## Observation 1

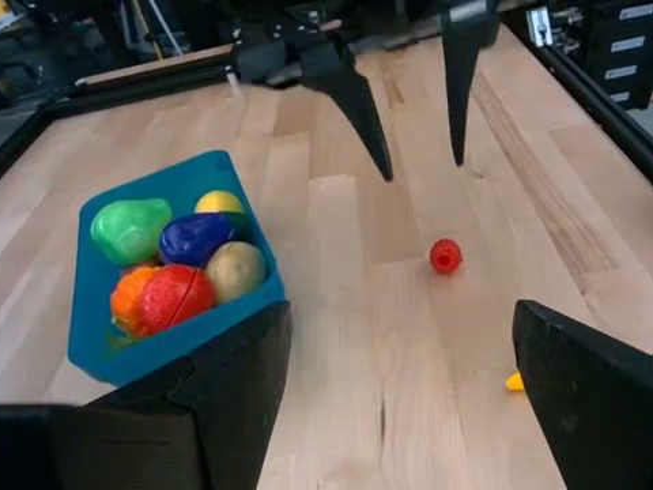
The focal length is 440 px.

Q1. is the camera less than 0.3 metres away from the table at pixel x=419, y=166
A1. No

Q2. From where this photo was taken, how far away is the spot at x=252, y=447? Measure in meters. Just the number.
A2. 0.081

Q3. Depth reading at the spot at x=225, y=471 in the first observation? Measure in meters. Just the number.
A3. 0.069

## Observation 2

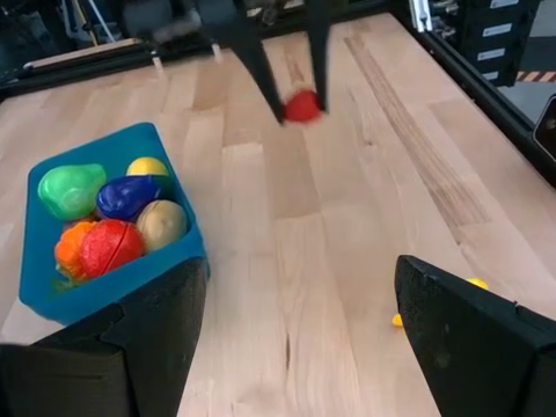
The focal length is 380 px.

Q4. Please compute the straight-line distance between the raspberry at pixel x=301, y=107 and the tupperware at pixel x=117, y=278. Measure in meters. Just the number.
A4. 0.162

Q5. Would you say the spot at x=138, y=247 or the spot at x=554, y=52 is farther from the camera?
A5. spot at x=554, y=52

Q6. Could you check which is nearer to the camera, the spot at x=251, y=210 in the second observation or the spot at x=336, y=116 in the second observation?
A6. spot at x=251, y=210 in the second observation

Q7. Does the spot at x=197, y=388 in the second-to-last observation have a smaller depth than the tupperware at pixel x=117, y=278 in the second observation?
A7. Yes

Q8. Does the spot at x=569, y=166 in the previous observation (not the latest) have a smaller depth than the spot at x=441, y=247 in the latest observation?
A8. No

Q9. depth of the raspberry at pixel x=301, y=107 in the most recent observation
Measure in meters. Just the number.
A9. 0.239

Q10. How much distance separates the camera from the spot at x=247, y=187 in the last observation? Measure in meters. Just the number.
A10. 0.373

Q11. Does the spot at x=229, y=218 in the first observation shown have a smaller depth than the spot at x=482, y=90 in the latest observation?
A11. Yes

